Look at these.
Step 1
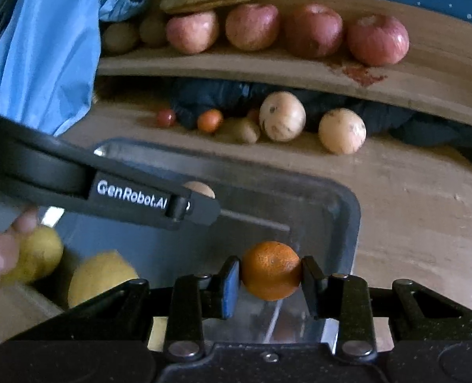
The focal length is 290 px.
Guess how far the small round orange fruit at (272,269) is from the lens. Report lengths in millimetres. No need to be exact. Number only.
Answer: 132
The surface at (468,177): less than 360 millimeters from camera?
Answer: yes
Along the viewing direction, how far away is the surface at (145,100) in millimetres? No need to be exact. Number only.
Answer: 405
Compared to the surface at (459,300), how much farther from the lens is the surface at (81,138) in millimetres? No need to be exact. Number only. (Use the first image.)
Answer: 202
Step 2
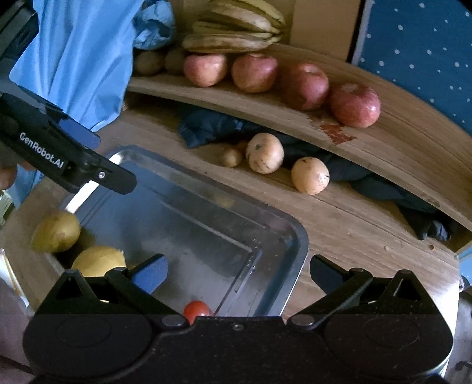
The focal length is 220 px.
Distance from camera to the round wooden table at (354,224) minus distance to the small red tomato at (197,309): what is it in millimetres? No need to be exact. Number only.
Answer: 74
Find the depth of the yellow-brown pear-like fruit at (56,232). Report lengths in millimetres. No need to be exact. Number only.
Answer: 179
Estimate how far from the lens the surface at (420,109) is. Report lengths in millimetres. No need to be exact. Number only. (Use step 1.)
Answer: 236
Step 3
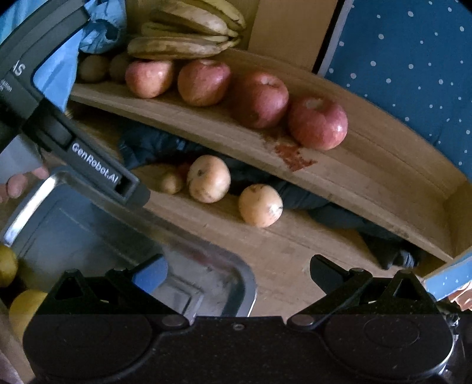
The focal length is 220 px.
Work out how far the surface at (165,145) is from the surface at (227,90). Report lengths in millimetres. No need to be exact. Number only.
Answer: 98
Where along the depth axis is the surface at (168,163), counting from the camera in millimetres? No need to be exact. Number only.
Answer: 274
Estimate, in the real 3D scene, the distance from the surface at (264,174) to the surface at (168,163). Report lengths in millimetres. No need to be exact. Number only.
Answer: 126
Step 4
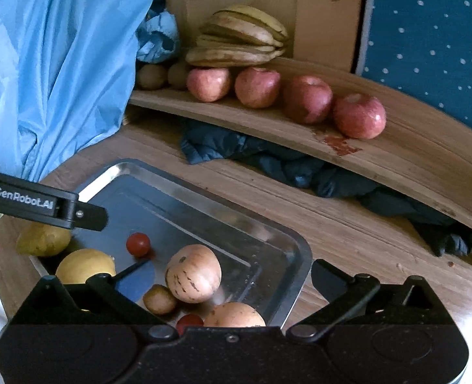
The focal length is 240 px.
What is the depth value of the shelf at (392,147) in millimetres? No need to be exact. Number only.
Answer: 269
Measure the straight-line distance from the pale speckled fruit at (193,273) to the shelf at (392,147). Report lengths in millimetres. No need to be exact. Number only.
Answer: 284
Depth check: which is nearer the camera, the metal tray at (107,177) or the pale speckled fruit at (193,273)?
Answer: pale speckled fruit
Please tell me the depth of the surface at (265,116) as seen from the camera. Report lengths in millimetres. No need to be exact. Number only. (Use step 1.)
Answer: 291
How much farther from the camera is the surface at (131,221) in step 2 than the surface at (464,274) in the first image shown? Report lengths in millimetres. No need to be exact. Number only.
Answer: 62
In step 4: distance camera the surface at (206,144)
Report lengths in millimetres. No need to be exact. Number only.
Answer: 338
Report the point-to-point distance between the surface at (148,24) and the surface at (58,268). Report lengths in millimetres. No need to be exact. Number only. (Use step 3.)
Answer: 315
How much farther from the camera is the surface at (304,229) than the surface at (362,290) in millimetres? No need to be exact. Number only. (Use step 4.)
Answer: 188
